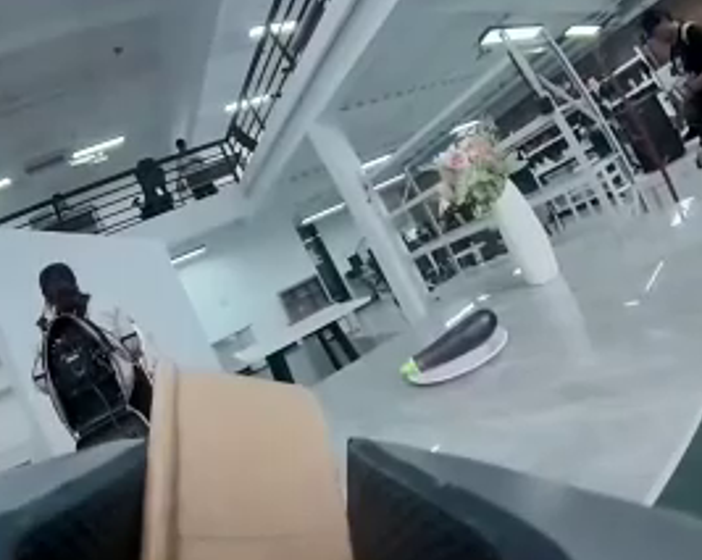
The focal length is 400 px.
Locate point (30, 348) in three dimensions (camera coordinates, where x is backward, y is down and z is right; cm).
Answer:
(-285.8, 69.2, -286.9)

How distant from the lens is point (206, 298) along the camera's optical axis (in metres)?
5.873

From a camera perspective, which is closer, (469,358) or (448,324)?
(469,358)

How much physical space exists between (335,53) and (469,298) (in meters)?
2.849

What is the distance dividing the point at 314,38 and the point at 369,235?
1.836 meters

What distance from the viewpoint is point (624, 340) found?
15.40 inches

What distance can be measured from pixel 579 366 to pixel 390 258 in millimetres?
3309

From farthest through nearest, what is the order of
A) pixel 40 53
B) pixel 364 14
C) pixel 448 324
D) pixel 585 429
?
pixel 40 53, pixel 364 14, pixel 448 324, pixel 585 429

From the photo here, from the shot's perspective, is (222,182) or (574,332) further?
(222,182)

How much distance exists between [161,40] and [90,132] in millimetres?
2453

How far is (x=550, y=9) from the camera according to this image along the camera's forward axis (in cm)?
397.9

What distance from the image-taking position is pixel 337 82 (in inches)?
125.99

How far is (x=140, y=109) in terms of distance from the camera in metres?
6.616

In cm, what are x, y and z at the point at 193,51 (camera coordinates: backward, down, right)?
(-536.6, -366.9, -238.5)

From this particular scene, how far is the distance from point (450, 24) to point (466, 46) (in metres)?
0.703

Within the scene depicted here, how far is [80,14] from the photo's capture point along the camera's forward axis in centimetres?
409.6

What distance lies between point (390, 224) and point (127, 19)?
202.03 inches

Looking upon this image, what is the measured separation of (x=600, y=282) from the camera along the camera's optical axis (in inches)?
23.09

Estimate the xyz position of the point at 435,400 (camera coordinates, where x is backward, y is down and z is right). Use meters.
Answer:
(-0.502, 0.151, 0.108)

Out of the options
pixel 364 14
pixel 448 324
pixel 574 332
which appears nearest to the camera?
pixel 574 332

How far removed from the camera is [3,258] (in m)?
2.860

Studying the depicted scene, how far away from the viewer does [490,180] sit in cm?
70.4
